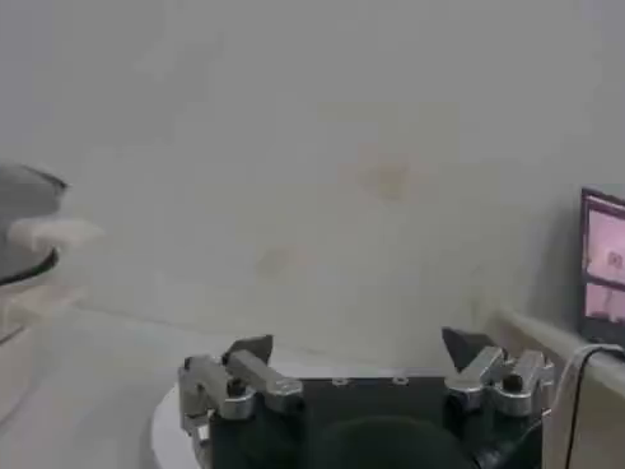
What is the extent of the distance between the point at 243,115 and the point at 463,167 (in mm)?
371

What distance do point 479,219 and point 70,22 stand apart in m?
0.707

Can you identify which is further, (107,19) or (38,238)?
(107,19)

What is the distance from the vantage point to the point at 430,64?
0.661 metres

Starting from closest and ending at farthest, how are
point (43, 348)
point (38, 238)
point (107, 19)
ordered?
point (38, 238) → point (43, 348) → point (107, 19)

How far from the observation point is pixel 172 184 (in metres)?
0.661

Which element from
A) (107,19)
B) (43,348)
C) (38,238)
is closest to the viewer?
(38,238)

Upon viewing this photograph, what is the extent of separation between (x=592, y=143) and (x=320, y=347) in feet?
1.980

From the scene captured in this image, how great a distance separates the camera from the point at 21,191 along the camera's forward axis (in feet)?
1.113

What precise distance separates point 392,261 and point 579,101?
43.1cm

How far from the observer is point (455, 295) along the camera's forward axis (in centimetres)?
72.4

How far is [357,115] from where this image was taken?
664 mm

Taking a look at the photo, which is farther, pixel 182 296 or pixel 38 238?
pixel 182 296

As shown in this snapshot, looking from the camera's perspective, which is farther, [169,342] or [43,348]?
[169,342]

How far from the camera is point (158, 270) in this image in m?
0.680

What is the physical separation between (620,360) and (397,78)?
52.1 centimetres

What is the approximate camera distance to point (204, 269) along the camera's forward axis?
68.5 centimetres

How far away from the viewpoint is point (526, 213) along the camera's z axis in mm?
712

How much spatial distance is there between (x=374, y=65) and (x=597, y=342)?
553 millimetres

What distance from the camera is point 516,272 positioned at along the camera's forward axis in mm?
727

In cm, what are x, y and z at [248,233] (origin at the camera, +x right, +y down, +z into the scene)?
(-10.1, -0.1, 68.0)

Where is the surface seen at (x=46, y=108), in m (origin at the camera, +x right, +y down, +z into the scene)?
(-0.401, -0.189, 0.653)

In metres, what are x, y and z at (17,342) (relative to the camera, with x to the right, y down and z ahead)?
(-0.261, 0.095, 0.381)
